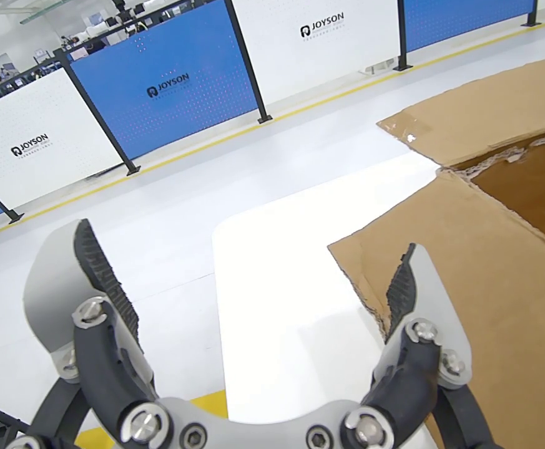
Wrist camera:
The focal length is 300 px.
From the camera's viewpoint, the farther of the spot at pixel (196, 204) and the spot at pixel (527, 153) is the spot at pixel (196, 204).
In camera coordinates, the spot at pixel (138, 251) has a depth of 188 centimeters.
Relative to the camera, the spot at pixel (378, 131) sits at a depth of 219 centimeters.
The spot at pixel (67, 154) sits 268 centimeters from the camera.
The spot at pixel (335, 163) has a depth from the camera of 203 centimeters.
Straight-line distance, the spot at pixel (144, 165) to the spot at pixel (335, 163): 194 centimeters.
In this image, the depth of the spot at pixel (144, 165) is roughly 294 centimeters.
